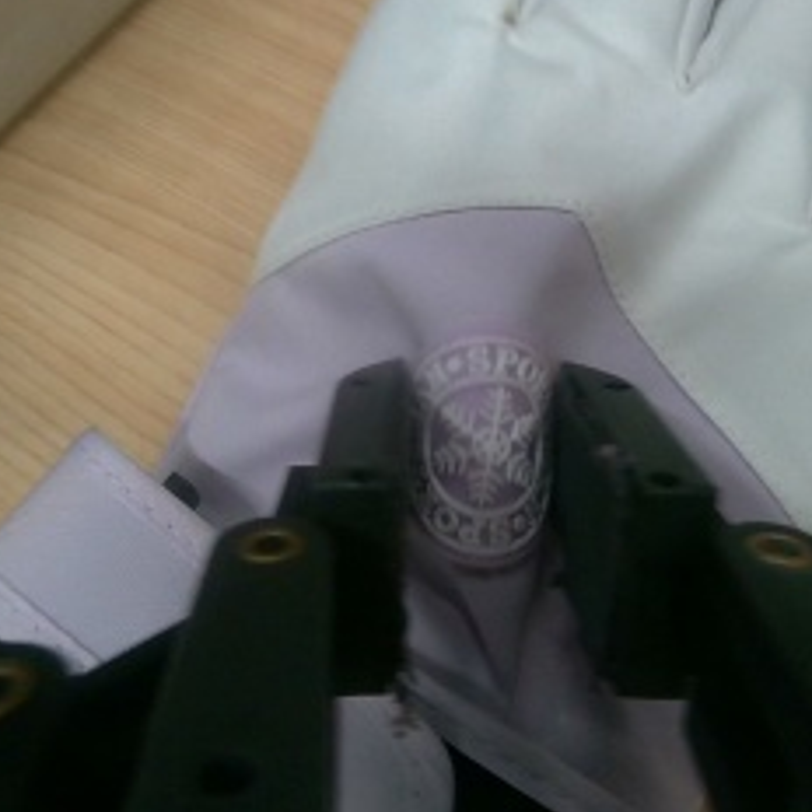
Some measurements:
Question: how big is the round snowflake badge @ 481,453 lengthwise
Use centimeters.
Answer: 3.2 cm

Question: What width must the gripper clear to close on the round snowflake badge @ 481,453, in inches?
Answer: 0.7 in

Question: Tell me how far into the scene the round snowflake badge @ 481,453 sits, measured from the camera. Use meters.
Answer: 0.102 m

